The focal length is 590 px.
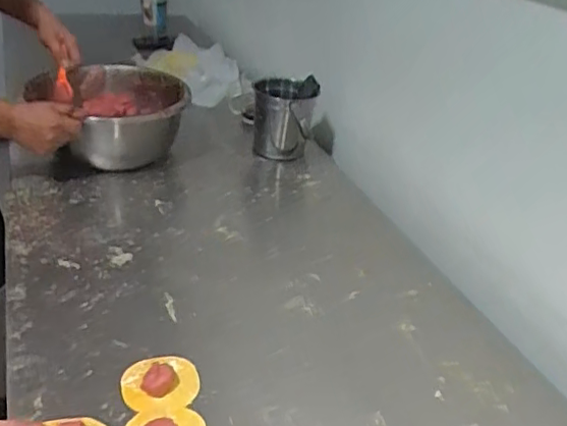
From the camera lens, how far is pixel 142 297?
0.754 m

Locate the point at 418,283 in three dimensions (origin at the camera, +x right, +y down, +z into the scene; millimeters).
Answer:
(190, 99, 827)

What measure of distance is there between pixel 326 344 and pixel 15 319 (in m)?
0.371

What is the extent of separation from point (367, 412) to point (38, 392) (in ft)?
1.136

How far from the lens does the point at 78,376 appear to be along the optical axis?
2.079 ft

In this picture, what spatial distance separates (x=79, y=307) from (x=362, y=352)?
34.7 cm

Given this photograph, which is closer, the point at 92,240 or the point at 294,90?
the point at 92,240

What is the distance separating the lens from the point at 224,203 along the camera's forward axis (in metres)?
0.939

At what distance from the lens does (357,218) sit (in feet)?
3.121

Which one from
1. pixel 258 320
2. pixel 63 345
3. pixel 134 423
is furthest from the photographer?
pixel 258 320

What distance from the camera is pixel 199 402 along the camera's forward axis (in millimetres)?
622

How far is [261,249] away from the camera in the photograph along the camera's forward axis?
0.882 metres

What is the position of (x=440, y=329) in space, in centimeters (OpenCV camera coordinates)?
(20.3, 15.1, 76.3)

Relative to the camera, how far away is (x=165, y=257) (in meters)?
0.821

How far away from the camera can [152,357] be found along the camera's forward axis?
66.9 cm

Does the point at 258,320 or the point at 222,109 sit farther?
the point at 222,109

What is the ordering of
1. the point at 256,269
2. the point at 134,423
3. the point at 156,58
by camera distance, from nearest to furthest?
the point at 134,423 → the point at 256,269 → the point at 156,58

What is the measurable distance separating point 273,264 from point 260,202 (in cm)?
14.6

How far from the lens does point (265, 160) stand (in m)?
1.038

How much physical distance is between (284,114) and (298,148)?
0.282ft

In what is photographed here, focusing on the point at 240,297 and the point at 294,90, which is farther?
the point at 294,90

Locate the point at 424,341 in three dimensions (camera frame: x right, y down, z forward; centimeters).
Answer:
(17.9, 16.3, 74.5)

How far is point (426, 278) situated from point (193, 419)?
39.0cm
